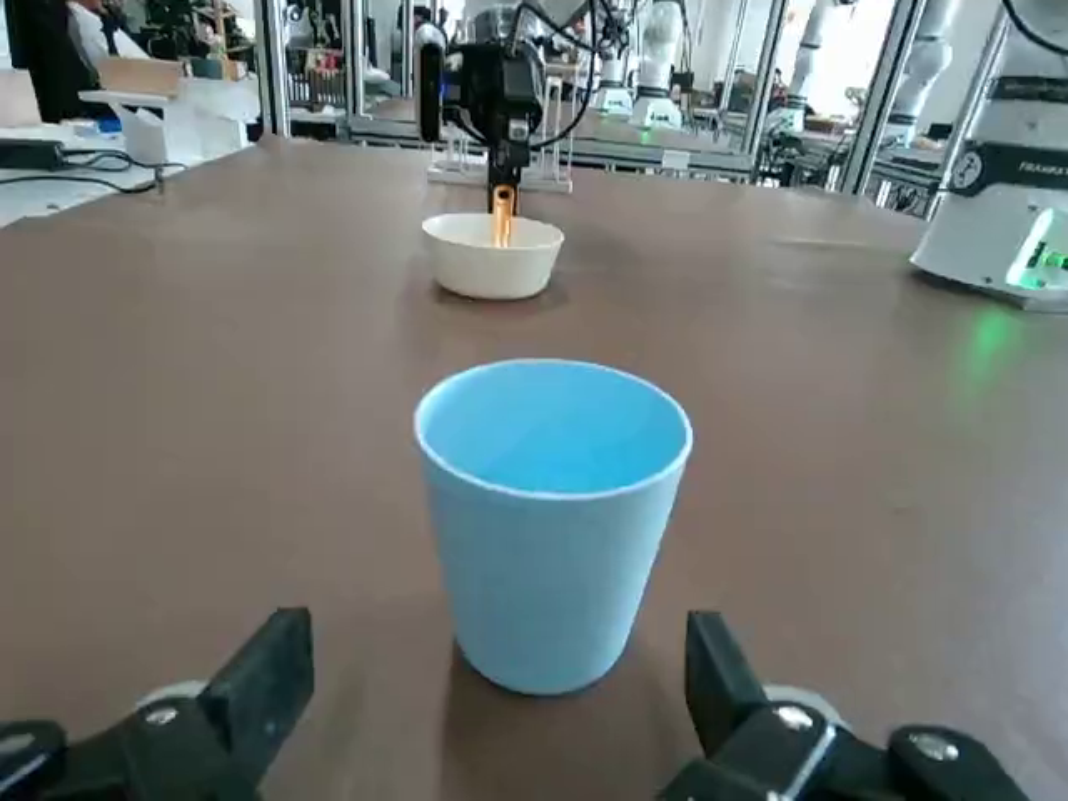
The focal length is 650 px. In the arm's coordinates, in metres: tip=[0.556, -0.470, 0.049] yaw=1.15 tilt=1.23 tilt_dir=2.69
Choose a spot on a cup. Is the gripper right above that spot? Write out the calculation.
Cup: pixel (554, 544)
Going straight down, the gripper lands at: (492, 753)
Error right in the image: about 0.011 m
Error up in the image: about 0.008 m
Image right, in the arm's axes = (cos(yaw), sin(yaw)) = (cos(1.15), sin(1.15)) = (0.408, 0.913)
Image up, in the arm's axes = (-sin(yaw), cos(yaw)) = (-0.913, 0.408)
Move = error right * image right + error up * image up = 0.011 * (0.408, 0.913) + 0.008 * (-0.913, 0.408) = (-0.003, 0.013) m
Target = tip + move = (0.556, -0.470) + (-0.003, 0.013) = (0.553, -0.457) m
Distance to move = sqrt((-0.003)^2 + 0.013^2) = 0.013 m
Lined up (within 0.02 m)? 0.013 < 0.02, so yes
